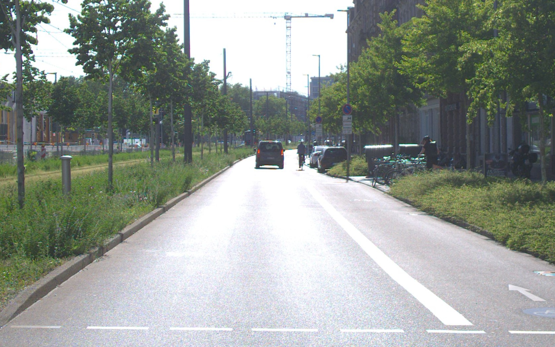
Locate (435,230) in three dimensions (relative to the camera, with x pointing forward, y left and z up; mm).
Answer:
(22173, -3040, -1097)

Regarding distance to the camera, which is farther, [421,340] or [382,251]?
[382,251]

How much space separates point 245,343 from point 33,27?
8.92 metres

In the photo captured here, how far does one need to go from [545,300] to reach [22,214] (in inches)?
286

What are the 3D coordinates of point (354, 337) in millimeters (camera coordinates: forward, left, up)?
(9342, -622, -1321)

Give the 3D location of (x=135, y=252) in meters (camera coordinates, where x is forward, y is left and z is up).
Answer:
(16.29, 2.00, -1.11)

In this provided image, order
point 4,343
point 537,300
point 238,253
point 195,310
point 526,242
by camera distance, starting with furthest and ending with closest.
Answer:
point 526,242 > point 238,253 > point 537,300 > point 195,310 > point 4,343

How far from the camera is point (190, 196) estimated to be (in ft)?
101

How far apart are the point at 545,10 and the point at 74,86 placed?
53.6m

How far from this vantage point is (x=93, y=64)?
26.6 metres

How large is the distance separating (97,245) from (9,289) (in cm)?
370

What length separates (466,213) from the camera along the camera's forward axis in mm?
24147

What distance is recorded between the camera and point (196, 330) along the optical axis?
9.53m

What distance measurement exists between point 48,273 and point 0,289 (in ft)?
4.48

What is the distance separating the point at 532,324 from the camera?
33.4ft

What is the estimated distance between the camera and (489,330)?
984cm

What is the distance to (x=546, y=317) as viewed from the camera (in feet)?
35.1

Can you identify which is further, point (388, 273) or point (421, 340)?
point (388, 273)

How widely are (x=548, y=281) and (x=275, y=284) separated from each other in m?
3.46

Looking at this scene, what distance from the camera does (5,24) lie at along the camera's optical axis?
16856mm

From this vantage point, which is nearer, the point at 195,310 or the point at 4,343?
the point at 4,343

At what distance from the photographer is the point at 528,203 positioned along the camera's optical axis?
75.8 feet

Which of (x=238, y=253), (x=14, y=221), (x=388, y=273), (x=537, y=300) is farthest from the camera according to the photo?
(x=238, y=253)
